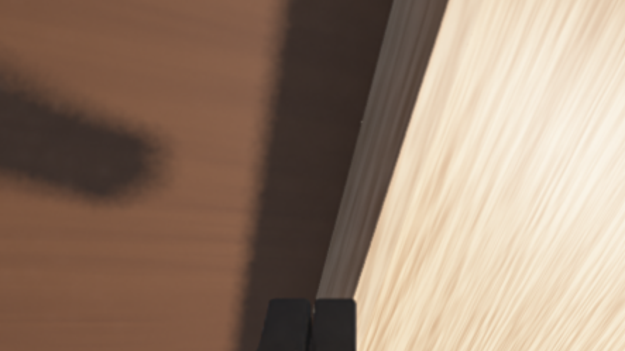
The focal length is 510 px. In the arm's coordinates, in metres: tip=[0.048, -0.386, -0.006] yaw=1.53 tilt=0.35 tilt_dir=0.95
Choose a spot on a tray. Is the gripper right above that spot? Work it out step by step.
Tray: pixel (577, 169)
Going straight down, the gripper lands at: (285, 223)
Gap right in the picture ≈ 0.093 m
Gap up in the picture ≈ 0.001 m
Picture right, in the arm's axes = (cos(yaw), sin(yaw)) = (cos(1.53), sin(1.53)) = (0.041, 0.999)
Picture up, in the arm's axes = (-sin(yaw), cos(yaw)) = (-0.999, 0.041)
Move = gap right × picture right + gap up × picture up = 0.093 × (0.041, 0.999) + 0.001 × (-0.999, 0.041) = (0.003, 0.093) m
Goal = tip + move = (0.048, -0.386) + (0.003, 0.093) = (0.051, -0.293) m
Distance to move = √(0.003² + 0.093²) = 0.093 m
Lined up (within 0.02 m)? 0.093 ≥ 0.02, so no
